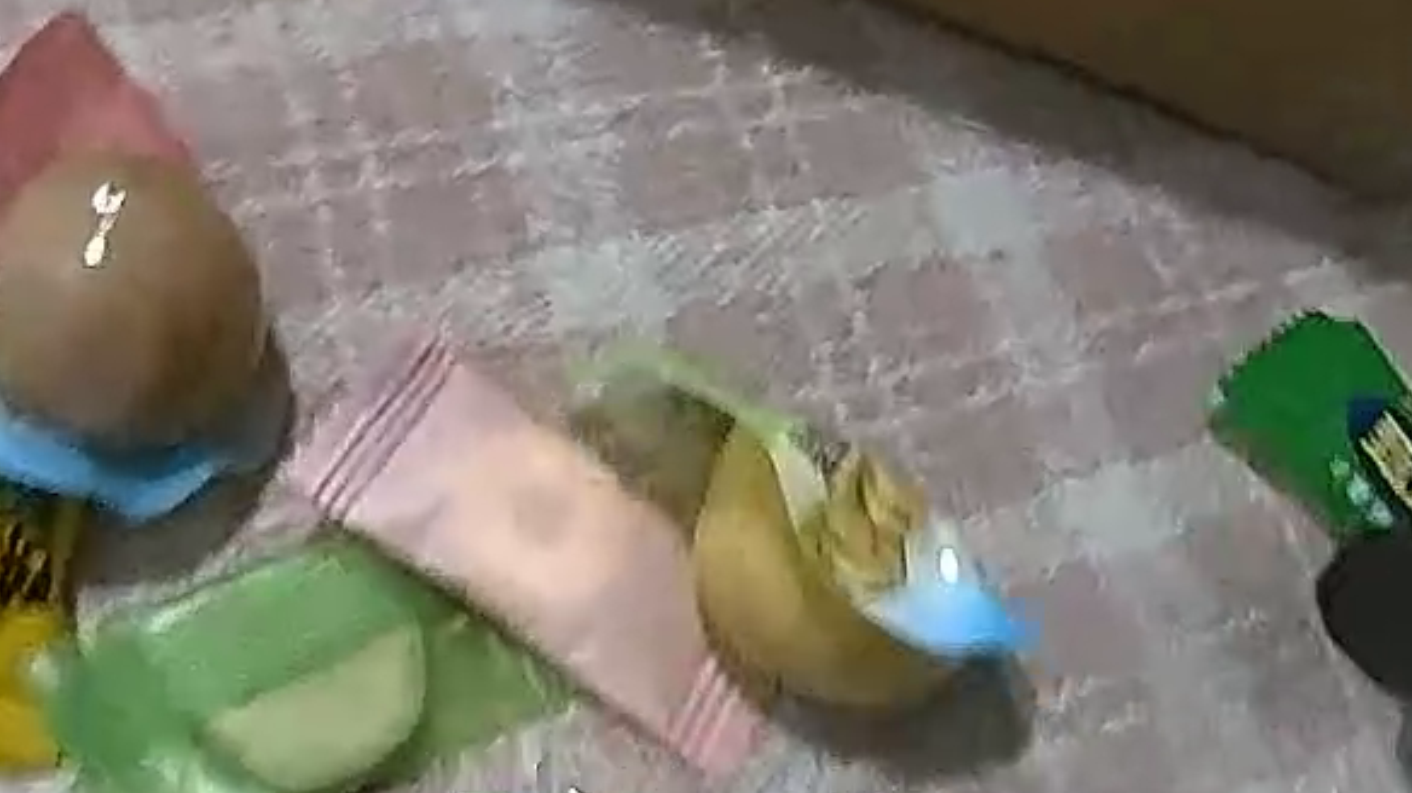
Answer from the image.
Is the pink sachet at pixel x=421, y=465 found to the left or right of the brown egg-shaped snack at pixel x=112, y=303 in this wrist-cam image? Answer: Right
When the brown egg-shaped snack is moved to the pale green packet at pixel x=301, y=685, is the motion up or down in the image? Answer: Down
camera frame: the location of the pale green packet at pixel x=301, y=685 relative to the pink sachet at pixel x=421, y=465, as left/right, up/down, forward/back distances? In cm, please. Answer: 0.9 centimeters to the left / 1.9 centimeters down / 0.9 centimeters back
